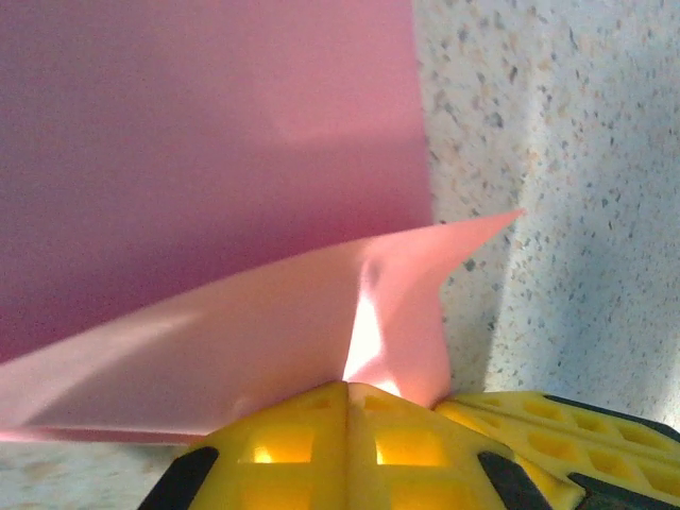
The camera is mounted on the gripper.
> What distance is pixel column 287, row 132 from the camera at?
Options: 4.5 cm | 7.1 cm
7.1 cm
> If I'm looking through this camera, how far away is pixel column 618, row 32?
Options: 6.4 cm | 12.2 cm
12.2 cm
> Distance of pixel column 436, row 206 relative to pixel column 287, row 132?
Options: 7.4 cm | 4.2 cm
4.2 cm
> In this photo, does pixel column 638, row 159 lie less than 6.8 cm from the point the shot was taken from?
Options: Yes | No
No
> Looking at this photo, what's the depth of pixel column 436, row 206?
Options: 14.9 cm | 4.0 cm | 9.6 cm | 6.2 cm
9.6 cm
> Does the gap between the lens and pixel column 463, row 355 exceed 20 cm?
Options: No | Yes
No
